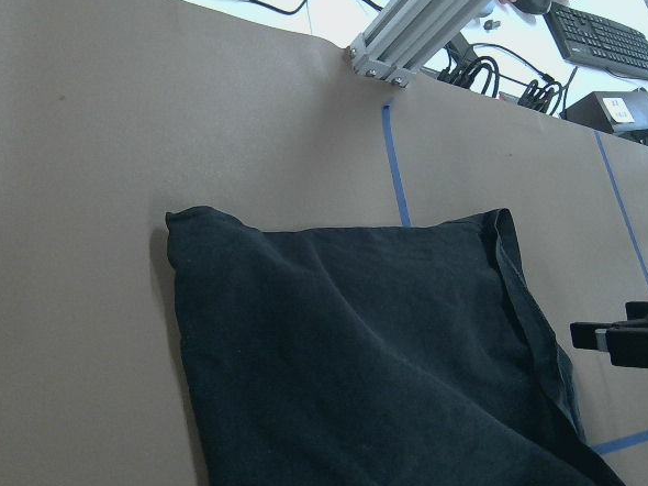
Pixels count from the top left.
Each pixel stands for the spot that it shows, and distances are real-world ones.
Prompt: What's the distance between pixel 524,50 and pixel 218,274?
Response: 832 millimeters

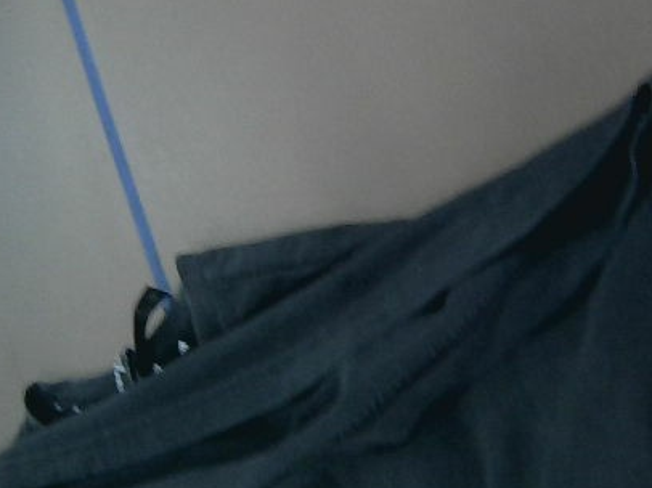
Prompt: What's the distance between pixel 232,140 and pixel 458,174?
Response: 116 millimeters

